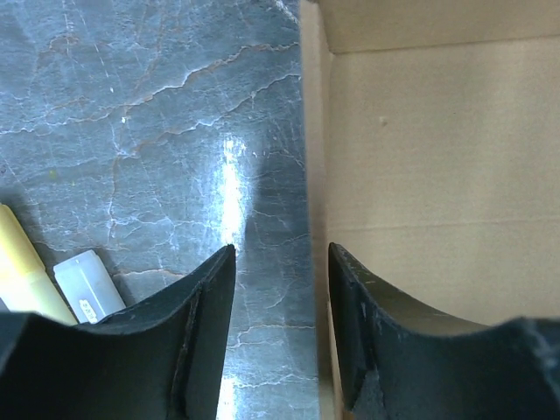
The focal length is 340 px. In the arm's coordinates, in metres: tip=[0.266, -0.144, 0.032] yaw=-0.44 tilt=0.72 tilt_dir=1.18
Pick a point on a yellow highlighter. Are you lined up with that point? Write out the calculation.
Yellow highlighter: pixel (28, 290)
Spot straight below the gripper: (283, 241)
Gap right in the image ~ -0.125 m
Gap up in the image ~ -0.023 m
Image right, in the arm's axes = (cos(yaw), sin(yaw)) = (cos(-0.44), sin(-0.44)) = (0.905, -0.426)
Image up, in the arm's axes = (-sin(yaw), cos(yaw)) = (0.426, 0.905)
Move = gap right * image right + gap up * image up = -0.125 * (0.905, -0.426) + (-0.023) * (0.426, 0.905) = (-0.123, 0.032) m
New position = tip + move = (0.266, -0.144) + (-0.123, 0.032) = (0.143, -0.112) m
Distance to move = sqrt((-0.123)**2 + 0.032**2) = 0.127 m
Lined up (within 0.02 m)? 0.127 >= 0.02, so no
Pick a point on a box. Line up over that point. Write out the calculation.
Box: pixel (432, 95)
Spot straight below the gripper: (283, 241)
Gap right in the image ~ 0.066 m
Gap up in the image ~ 0.067 m
Image right, in the arm's axes = (cos(yaw), sin(yaw)) = (cos(-0.44), sin(-0.44)) = (0.905, -0.426)
Image up, in the arm's axes = (-sin(yaw), cos(yaw)) = (0.426, 0.905)
Move = gap right * image right + gap up * image up = 0.066 * (0.905, -0.426) + 0.067 * (0.426, 0.905) = (0.088, 0.033) m
New position = tip + move = (0.266, -0.144) + (0.088, 0.033) = (0.354, -0.111) m
Distance to move = sqrt(0.088**2 + 0.033**2) = 0.094 m
Already lined up (within 0.02 m)? 0.094 >= 0.02, so no
